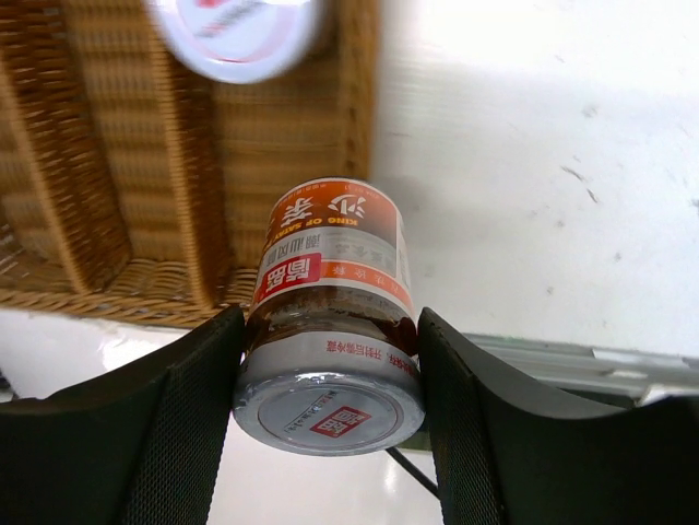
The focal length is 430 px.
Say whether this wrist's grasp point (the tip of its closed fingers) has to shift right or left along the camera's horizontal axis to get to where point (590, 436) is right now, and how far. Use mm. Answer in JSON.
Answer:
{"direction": "right", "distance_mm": 32}

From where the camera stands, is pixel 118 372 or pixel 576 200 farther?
pixel 576 200

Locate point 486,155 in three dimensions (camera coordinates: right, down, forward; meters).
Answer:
(0.088, -0.072, 0.273)

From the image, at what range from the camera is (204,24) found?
0.15 m

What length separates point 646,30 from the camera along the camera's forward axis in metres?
0.23

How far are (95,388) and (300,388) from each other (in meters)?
0.05

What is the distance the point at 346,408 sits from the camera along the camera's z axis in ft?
0.42

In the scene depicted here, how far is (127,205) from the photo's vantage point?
1.027 feet

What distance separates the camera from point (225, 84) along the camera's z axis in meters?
0.26

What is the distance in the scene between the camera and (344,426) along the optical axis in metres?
0.14

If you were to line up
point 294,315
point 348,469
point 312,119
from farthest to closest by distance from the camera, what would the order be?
1. point 348,469
2. point 312,119
3. point 294,315

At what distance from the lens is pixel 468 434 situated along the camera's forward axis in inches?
3.33

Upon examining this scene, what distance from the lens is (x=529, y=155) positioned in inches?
10.64

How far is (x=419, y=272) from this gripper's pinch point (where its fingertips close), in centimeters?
18.7

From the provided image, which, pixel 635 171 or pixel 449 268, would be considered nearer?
pixel 635 171

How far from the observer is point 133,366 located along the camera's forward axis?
0.302ft

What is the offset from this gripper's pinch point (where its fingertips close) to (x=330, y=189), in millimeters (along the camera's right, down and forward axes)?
(-1, -47, 16)

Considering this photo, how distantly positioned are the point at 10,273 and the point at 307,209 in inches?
11.10

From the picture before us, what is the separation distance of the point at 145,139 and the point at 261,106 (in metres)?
0.09

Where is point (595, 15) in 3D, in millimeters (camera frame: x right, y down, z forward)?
(132, -135, 226)

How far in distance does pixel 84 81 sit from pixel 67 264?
0.12 m

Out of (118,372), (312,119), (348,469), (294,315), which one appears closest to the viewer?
(118,372)

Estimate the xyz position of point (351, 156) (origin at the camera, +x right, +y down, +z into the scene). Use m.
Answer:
(0.001, -0.058, 0.220)

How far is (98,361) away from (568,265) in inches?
16.74

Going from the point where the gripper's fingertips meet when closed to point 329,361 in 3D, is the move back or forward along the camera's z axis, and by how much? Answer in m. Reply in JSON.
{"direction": "back", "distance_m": 0.034}

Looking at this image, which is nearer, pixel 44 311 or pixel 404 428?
pixel 404 428

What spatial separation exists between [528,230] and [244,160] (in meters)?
0.20
